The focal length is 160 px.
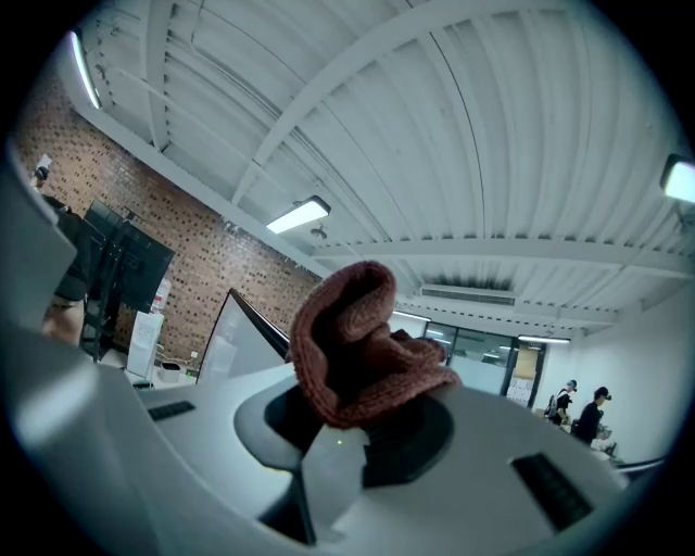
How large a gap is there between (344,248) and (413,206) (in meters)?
1.366

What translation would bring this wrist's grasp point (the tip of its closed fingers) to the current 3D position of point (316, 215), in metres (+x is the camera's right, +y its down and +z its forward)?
(-0.224, -0.540, 1.166)

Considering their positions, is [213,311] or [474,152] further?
[213,311]

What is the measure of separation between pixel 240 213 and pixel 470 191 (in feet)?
9.154

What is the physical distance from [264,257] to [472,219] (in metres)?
2.765

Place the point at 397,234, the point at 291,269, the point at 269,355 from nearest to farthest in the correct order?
1. the point at 269,355
2. the point at 397,234
3. the point at 291,269

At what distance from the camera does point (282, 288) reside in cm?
277.8

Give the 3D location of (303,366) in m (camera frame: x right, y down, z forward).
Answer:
(-0.019, 0.042, 0.069)

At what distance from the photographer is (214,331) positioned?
457 mm

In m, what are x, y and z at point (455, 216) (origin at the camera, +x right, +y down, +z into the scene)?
(0.964, -0.516, 1.228)

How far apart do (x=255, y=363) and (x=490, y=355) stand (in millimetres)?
5080

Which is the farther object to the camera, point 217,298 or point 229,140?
point 217,298

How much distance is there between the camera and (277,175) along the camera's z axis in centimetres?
150.7

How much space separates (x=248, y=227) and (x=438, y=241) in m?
2.594

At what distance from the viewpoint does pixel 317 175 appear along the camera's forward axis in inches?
54.07

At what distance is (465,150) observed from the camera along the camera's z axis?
2.322 feet

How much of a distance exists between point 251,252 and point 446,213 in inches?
102.33

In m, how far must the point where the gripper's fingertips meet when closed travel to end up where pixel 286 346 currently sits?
0.098

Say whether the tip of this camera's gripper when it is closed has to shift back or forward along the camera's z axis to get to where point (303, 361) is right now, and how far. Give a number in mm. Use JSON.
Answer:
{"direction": "back", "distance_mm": 37}

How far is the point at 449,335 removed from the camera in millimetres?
3957

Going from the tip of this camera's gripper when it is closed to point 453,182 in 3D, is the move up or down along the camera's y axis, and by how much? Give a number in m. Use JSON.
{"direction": "up", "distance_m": 0.716}

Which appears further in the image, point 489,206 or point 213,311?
point 213,311

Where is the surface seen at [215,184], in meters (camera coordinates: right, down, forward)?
(-1.909, -1.351, 1.852)

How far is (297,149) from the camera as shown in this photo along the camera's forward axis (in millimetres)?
1137

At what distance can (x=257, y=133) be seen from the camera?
1031 millimetres

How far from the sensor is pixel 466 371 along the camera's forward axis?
10.686 ft

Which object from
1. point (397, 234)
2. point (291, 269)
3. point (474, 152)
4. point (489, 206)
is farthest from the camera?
point (291, 269)
